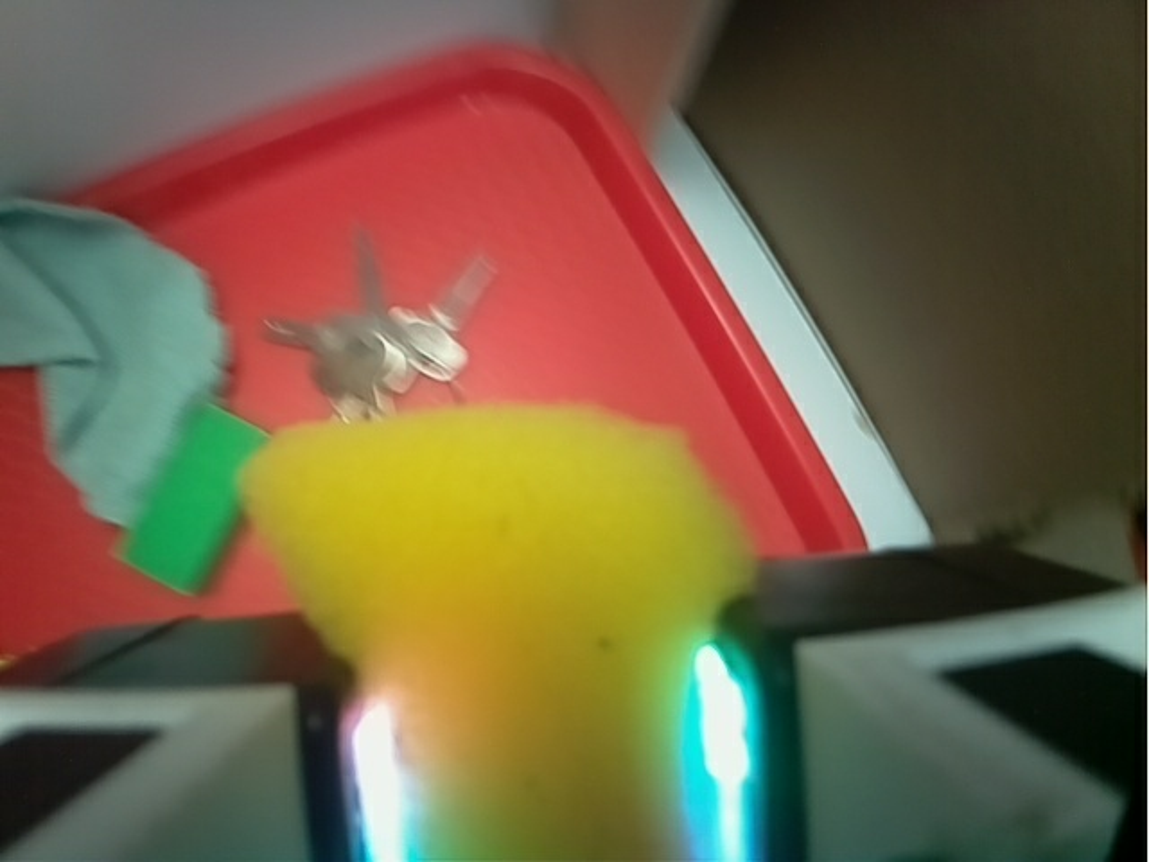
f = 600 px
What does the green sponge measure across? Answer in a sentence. Width-wise, the green sponge comes in at 1.4in.
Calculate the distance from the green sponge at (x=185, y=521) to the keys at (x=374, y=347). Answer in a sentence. In the real scene, the green sponge and the keys are separated by 3.6in, point to point.
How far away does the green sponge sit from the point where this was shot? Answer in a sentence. The green sponge lies at roughly 7.9in from the camera.
